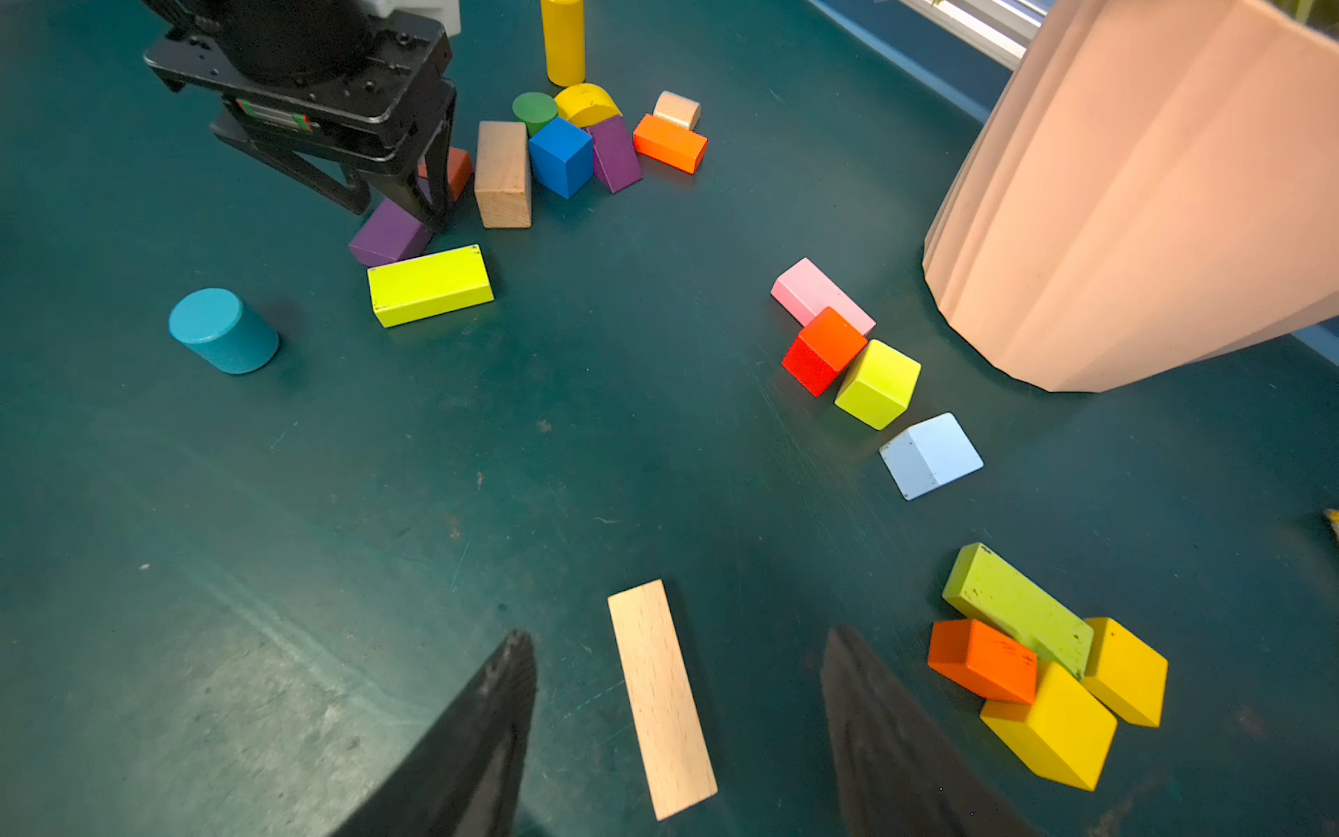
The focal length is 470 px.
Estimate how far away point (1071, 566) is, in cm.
25.6
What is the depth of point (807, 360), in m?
0.268
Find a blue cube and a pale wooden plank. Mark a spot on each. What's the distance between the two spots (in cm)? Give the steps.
Blue cube: at (560, 146), depth ≈ 30.4 cm
Pale wooden plank: at (676, 759), depth ≈ 18.4 cm
Gap across the image ≈ 29.3 cm
Depth gap = 30.4 − 18.4 = 12.0 cm
Total distance = √(gap across the image² + depth gap²) = √(29.3² + 12.0²) = 31.7 cm
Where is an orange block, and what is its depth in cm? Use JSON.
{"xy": [978, 658], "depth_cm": 20.1}
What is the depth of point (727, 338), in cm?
29.3
